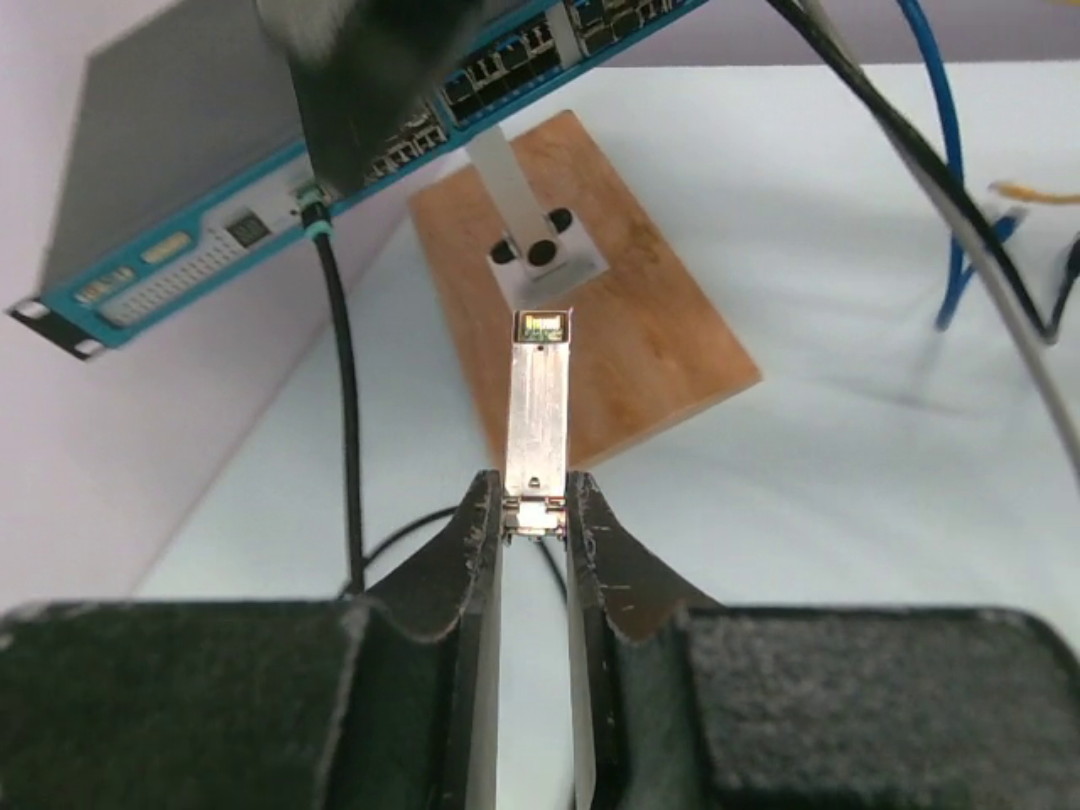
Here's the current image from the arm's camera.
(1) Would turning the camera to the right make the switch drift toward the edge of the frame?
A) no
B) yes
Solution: B) yes
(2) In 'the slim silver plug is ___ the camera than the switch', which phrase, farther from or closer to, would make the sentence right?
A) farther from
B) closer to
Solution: B) closer to
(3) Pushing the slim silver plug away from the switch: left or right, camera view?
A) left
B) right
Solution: B) right
